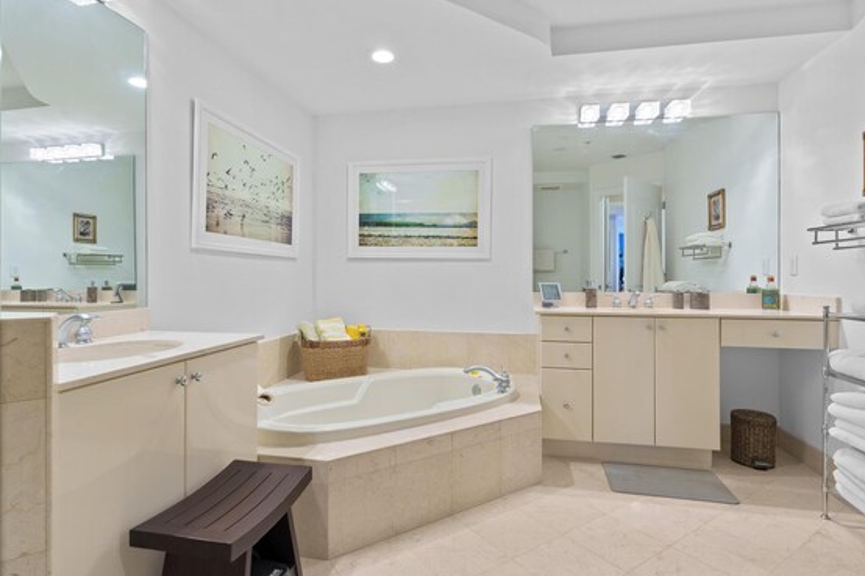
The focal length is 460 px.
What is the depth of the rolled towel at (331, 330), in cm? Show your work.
Edges: (315, 329), (347, 329)
Actual span ≈ 19.9 cm
Apparent span = 347 - 315 = 32 px
Depth = focal length · actual span / apparent span = 460 · 19.9 / 32 = 286.1 cm
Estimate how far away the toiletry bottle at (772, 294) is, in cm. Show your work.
Edges: (771, 274), (770, 310)
Actual span ≈ 20.8 cm
Apparent span = √((771 - 770)² + (310 - 274)²) = 36 px
Depth = focal length · actual span / apparent span = 460 · 20.8 / 36 = 265.8 cm
